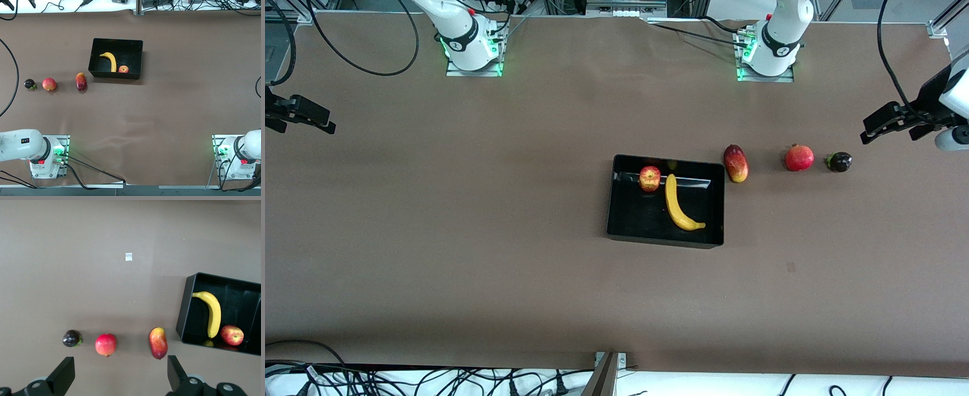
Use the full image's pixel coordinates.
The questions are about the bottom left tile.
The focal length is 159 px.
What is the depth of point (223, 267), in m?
0.597
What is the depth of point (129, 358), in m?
0.634
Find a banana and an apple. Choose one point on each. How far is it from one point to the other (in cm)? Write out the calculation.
Banana: pixel (212, 312), depth ≈ 58.4 cm
Apple: pixel (232, 334), depth ≈ 56.4 cm
Difference in the image plane ≈ 10.0 cm
Depth difference = 58.4 - 56.4 = 2.0 cm
Straight-line distance = √(difference in the image plane² + depth difference²) = √(10.0² + 2.0²) = 10.2 cm
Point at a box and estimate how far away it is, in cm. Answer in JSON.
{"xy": [183, 318], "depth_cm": 55.3}
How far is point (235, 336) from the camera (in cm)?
56.1
